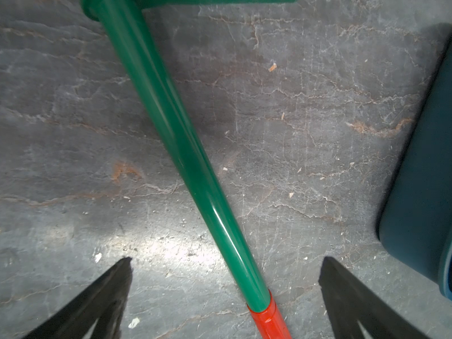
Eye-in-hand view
- how much do we shift the wrist sideways to center the fingers on the red grip
- 41 mm right.
- wrist view, how much up or down to line the jaws with the red grip?
- 107 mm down.
- How far ahead of the fingertips, along the gripper's axis, is the red grip?
- 27 mm.
